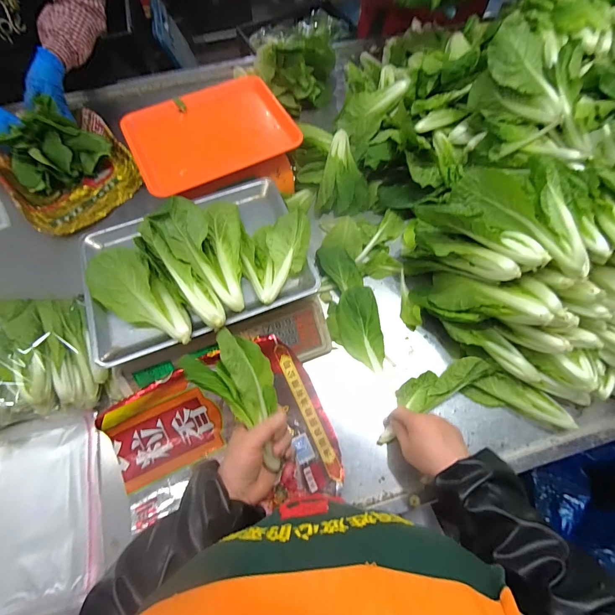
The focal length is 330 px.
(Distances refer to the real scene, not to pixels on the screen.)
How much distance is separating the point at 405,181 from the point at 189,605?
2.218ft

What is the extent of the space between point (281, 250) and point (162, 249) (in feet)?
0.56

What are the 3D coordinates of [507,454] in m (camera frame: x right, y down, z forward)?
(0.304, 0.223, 0.504)

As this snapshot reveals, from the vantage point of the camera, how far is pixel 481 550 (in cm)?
34.4

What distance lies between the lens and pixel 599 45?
549mm

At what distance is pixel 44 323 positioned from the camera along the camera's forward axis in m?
0.51

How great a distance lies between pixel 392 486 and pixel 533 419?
0.806 ft

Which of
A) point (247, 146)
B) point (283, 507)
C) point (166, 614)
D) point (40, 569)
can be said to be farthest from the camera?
point (247, 146)

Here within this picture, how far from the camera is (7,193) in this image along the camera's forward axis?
0.68 metres

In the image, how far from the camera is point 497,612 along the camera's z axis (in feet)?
0.68

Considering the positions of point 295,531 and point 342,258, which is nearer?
point 295,531

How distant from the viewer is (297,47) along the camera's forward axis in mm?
716

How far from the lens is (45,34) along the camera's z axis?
685 mm

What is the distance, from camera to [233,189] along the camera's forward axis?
58.0cm

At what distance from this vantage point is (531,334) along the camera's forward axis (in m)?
0.50

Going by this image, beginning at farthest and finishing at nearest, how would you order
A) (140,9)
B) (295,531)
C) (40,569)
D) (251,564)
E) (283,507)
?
(140,9), (40,569), (283,507), (295,531), (251,564)

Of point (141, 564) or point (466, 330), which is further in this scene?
point (466, 330)

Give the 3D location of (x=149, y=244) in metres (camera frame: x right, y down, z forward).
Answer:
(-0.231, -0.092, 0.483)

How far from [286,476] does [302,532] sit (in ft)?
0.77

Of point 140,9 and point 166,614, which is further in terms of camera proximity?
point 140,9

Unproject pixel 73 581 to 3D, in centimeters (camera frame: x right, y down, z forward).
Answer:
(-31.4, 36.9, 44.6)

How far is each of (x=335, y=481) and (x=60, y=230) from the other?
0.70 m

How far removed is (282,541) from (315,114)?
87.4cm
